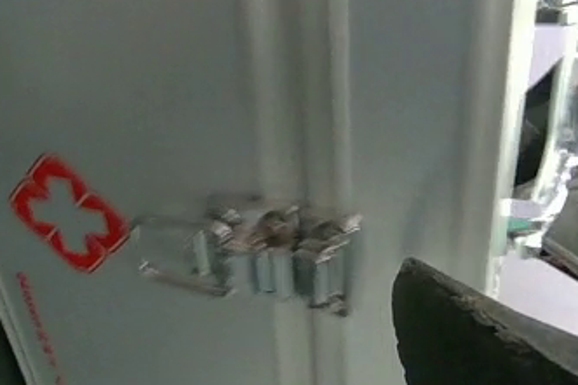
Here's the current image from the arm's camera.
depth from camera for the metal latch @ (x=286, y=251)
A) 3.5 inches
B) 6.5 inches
B
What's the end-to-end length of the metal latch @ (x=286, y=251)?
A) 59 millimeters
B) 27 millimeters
A
